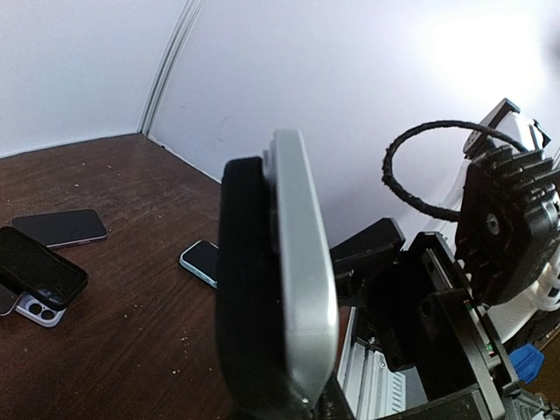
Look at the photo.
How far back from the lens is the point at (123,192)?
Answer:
49.7 cm
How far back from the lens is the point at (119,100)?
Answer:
64.0 cm
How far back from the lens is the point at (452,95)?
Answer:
55.7 cm
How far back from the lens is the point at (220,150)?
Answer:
76.8 cm
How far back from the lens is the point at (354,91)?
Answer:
62.4 cm
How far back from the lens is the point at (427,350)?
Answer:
12.8 cm
